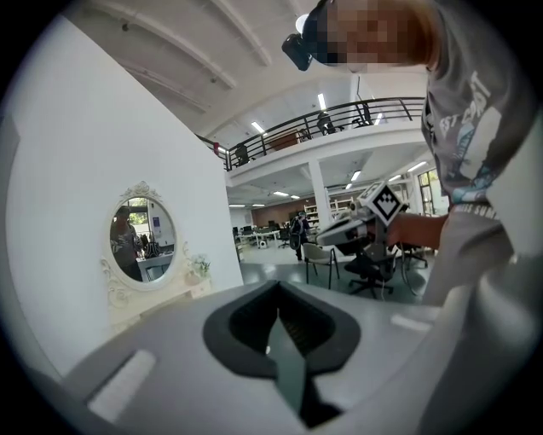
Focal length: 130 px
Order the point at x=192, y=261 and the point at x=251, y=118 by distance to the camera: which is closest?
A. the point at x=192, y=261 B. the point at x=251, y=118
A
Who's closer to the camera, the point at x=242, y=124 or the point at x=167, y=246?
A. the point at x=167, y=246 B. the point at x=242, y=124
A
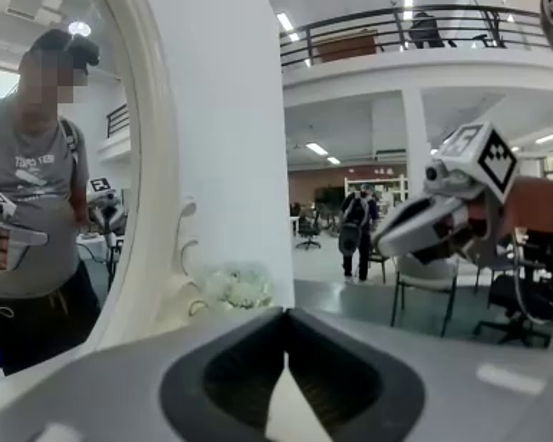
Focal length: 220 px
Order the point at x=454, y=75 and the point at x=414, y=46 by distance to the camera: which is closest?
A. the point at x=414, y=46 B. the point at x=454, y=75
B
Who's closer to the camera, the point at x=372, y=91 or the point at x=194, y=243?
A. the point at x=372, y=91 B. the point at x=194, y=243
B
